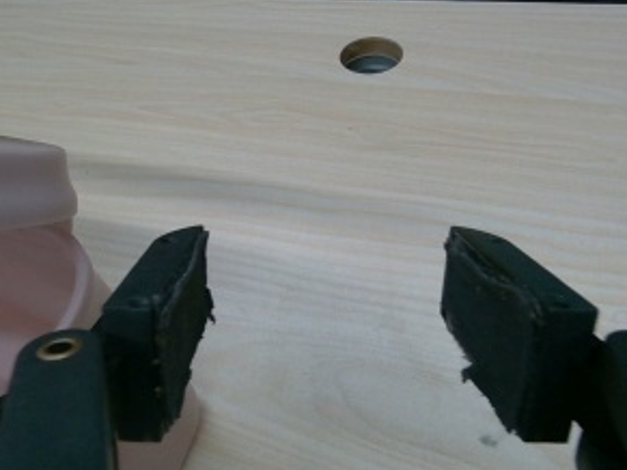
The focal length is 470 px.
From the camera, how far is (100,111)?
0.369 metres

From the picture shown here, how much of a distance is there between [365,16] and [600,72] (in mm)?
187

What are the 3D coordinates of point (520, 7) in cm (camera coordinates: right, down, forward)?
(16.7, -18.5, 38.7)

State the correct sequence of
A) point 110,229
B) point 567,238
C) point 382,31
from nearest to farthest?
point 567,238, point 110,229, point 382,31

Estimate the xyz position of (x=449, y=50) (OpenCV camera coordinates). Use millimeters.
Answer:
(104, -142, 365)

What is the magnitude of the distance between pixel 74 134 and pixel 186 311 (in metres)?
0.334

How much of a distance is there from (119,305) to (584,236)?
26.0 centimetres

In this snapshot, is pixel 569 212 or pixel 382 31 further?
pixel 382 31

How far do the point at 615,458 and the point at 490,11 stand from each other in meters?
0.400

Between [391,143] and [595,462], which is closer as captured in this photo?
[595,462]

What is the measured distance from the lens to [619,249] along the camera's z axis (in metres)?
0.254

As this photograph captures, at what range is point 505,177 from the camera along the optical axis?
0.288 m

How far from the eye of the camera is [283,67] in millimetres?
376

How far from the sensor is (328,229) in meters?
0.280

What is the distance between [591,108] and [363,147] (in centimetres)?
15.0

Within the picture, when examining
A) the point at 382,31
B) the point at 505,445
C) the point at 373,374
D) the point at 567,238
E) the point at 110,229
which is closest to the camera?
the point at 505,445

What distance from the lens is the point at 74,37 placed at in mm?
442

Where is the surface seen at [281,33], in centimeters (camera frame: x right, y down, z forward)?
(-2.9, -17.7, 40.6)

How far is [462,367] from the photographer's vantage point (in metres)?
0.226

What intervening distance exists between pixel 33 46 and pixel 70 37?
0.124 ft

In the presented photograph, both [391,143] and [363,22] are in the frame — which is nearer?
[391,143]

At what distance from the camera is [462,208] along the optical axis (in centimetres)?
27.9

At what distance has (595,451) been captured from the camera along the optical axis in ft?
0.227
